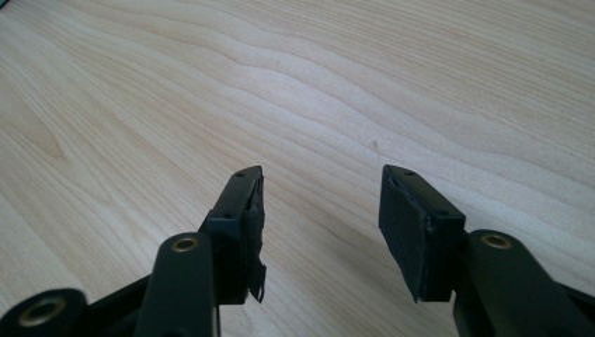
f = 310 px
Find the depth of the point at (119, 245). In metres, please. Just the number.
0.156
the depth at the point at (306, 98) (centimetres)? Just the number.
16.6
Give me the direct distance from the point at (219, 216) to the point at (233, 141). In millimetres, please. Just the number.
100
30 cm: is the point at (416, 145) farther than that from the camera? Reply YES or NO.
NO
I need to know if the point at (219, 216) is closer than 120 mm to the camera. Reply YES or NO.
YES
